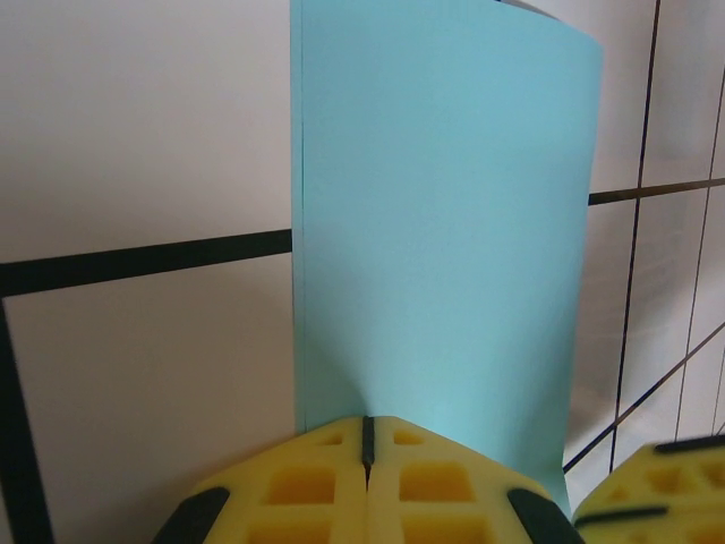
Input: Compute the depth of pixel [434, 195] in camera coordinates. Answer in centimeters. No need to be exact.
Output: ~9cm
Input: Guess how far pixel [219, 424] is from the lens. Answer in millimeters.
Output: ~70mm
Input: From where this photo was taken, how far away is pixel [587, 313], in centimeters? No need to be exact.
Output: ~15cm
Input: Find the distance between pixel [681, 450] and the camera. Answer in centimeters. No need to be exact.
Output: ~13cm
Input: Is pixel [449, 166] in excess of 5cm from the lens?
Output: Yes
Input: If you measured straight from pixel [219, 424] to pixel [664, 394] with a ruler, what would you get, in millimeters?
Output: ~239mm
